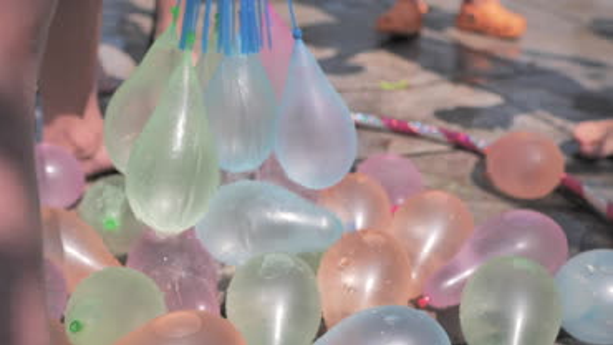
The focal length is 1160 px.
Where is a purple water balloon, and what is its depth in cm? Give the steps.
Position in the image: (497, 244)
Endpoints: (423, 287), (557, 224)
Apparent span = sqrt((557 - 423)^2 + (287 - 224)^2) = 148 px
True span: about 8.9 cm
Depth = focal length * true span / apparent span = 1160 * 8.9 / 148 = 69.8 cm
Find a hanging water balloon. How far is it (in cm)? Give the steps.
Position in the image: (174, 158)
Endpoints: (164, 231), (189, 52)
Apparent span = sqrt((189 - 164)^2 + (231 - 52)^2) = 181 px
True span: about 10.2 cm
Depth = focal length * true span / apparent span = 1160 * 10.2 / 181 = 65.4 cm
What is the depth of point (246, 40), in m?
0.69
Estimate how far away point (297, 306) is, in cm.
63.3
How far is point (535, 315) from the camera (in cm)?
62.6
